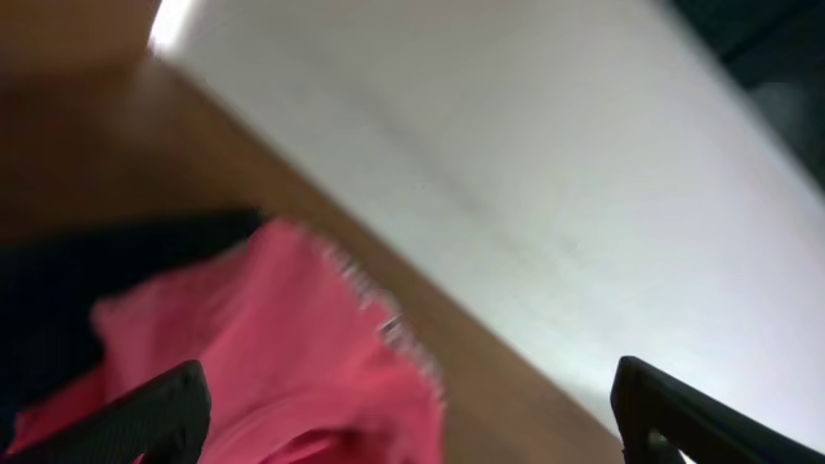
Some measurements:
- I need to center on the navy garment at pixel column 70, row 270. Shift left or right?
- Left, I think.
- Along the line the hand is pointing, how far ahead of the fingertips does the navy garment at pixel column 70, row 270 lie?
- About 186 millimetres, forward only.
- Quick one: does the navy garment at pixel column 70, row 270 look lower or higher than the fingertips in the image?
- In the image, the navy garment at pixel column 70, row 270 appears higher than the fingertips.
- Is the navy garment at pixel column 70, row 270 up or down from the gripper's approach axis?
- It's down in the gripper's frame.
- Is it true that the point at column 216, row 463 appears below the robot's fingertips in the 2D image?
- Yes.
